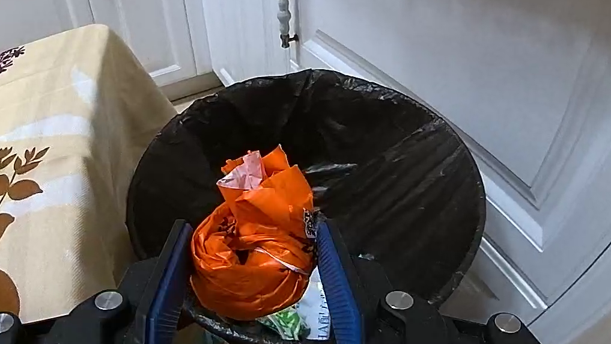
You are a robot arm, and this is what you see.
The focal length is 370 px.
To get to the crumpled orange plastic bag at pixel (255, 232), which way along the depth axis does the black-lined trash bin at pixel (405, 136) move, closer to the camera or farther from it?
closer
Is the crumpled orange plastic bag at pixel (255, 232) wider than what fits between fingers that open to 1.9 inches?
no
When the black-lined trash bin at pixel (405, 136) is moved to the crumpled orange plastic bag at pixel (255, 232), does it go right or left in the photo?
left
If the robot picked up the black-lined trash bin at pixel (405, 136), which way would it have to carry it in the image to reach the crumpled orange plastic bag at pixel (255, 232), down or up?
down
